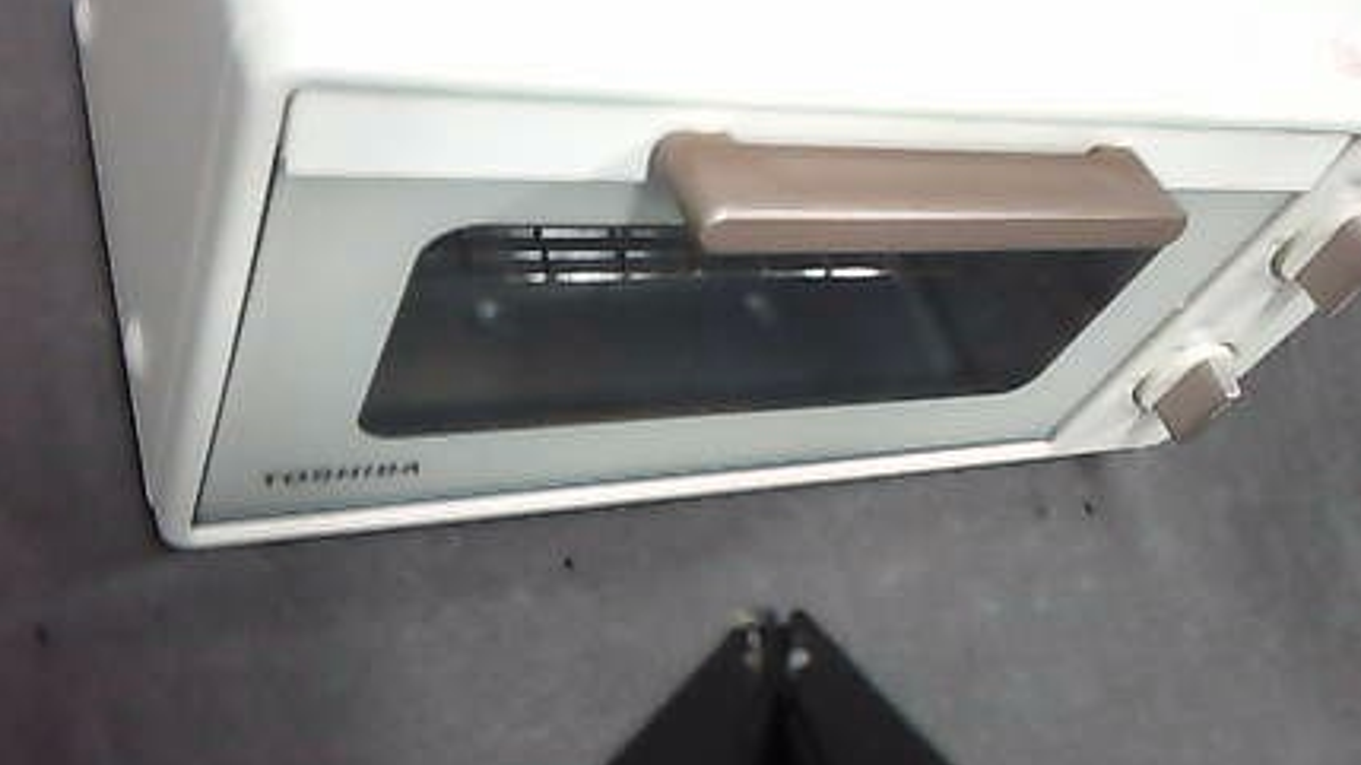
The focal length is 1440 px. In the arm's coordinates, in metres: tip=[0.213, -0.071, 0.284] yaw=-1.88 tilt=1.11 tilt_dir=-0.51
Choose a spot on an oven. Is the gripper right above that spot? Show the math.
Oven: pixel (785, 80)
Where the gripper would land: below the image
Gap right in the image ~ 0.029 m
Gap up in the image ~ 0.183 m
Image right, in the arm's axes = (cos(yaw), sin(yaw)) = (cos(-1.88), sin(-1.88)) = (-0.304, -0.953)
Image up, in the arm's axes = (-sin(yaw), cos(yaw)) = (0.953, -0.304)
Move = gap right * image right + gap up * image up = 0.029 * (-0.304, -0.953) + 0.183 * (0.953, -0.304) = (0.166, -0.083) m
Target = tip + move = (0.213, -0.071) + (0.166, -0.083) = (0.379, -0.154) m
Length of the move = sqrt(0.166**2 + (-0.083)**2) = 0.186 m
Lined up (within 0.02 m)? 0.186 >= 0.02, so no
